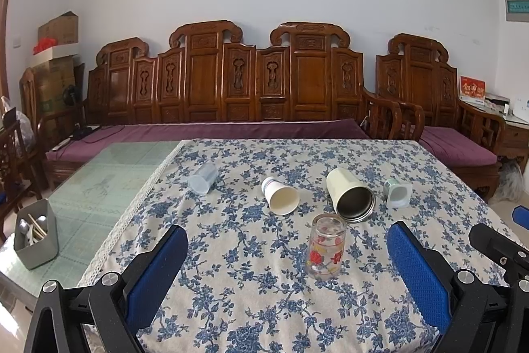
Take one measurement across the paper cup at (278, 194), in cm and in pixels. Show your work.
Real span ≈ 6.7 cm
Endpoints: (271, 211), (284, 184)
Span in the image = sqrt((284 - 271)^2 + (211 - 184)^2) = 30 px
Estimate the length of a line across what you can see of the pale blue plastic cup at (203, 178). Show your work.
Real span ≈ 9.0 cm
Endpoints: (192, 190), (216, 166)
Span in the image = sqrt((216 - 192)^2 + (190 - 166)^2) = 34 px
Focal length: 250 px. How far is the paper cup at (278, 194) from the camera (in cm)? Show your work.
Depth = focal length * real span / span in the image = 250 * 6.7 / 30 = 55.8 cm
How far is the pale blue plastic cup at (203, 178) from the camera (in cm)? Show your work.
Depth = focal length * real span / span in the image = 250 * 9.0 / 34 = 66.2 cm
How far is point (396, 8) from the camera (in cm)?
142.3
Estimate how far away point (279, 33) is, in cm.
147.6
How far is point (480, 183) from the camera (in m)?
1.14
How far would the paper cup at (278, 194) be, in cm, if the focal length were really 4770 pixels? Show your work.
Depth = focal length * real span / span in the image = 4770 * 6.7 / 30 = 1065.3 cm
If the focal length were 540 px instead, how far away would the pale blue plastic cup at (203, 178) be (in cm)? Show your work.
Depth = focal length * real span / span in the image = 540 * 9.0 / 34 = 142.9 cm
